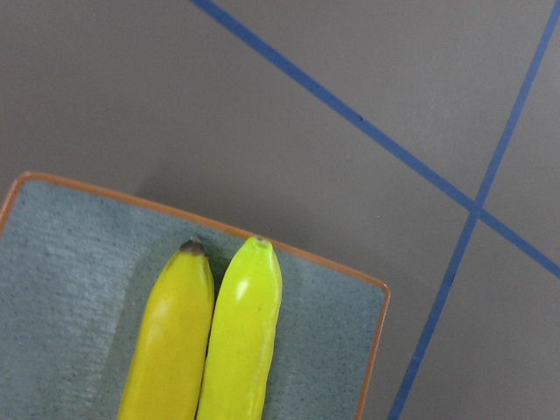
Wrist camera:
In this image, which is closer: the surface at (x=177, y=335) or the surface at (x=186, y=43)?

The surface at (x=177, y=335).

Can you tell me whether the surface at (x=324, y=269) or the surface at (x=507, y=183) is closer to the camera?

The surface at (x=324, y=269).

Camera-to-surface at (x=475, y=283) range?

About 35.7cm.

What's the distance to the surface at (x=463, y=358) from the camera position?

About 34.8cm.

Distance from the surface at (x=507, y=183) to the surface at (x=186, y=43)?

About 30.4cm.

